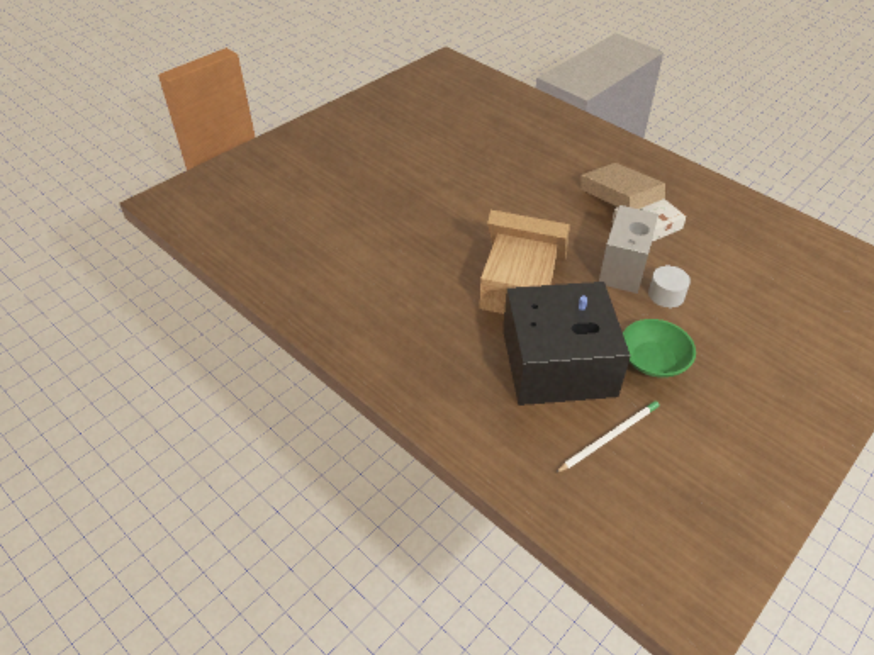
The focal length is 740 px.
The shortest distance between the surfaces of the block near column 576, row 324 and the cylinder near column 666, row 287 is 85 millimeters.
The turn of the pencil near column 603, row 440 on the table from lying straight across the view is 35°.
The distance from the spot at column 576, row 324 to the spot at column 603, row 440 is 121 millimeters.
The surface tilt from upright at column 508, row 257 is 90°.
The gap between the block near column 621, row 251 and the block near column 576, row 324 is 68 millimeters.
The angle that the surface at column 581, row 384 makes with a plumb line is 0°.
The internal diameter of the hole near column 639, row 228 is 24 millimeters.
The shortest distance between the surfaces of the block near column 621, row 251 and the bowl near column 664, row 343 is 66 millimeters.
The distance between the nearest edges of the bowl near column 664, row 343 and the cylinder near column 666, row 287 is 49 millimeters.
